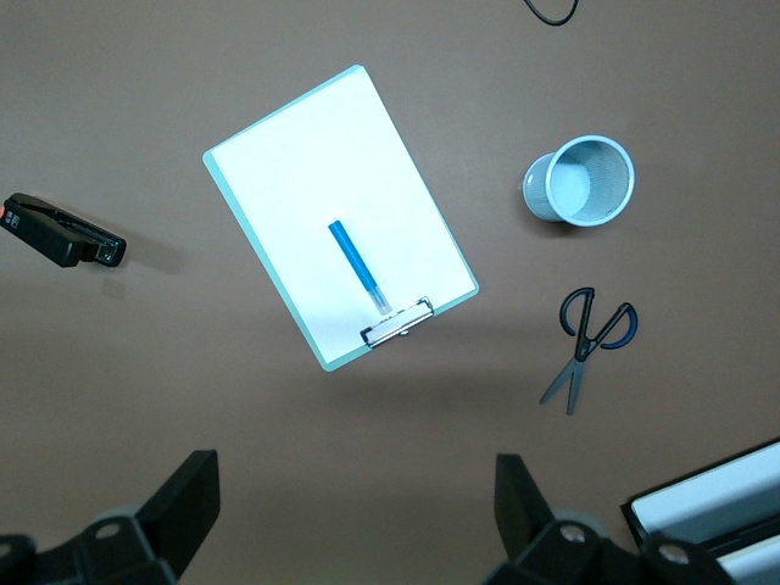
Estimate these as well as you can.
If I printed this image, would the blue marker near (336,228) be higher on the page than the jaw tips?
Yes.
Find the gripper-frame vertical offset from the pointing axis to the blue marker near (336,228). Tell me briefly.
Shift 9.2 centimetres up.
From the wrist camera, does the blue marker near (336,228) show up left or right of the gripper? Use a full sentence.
Compared with the jaws, the blue marker near (336,228) is off to the left.
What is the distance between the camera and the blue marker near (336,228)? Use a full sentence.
The range from the camera to the blue marker near (336,228) is 56.8 centimetres.
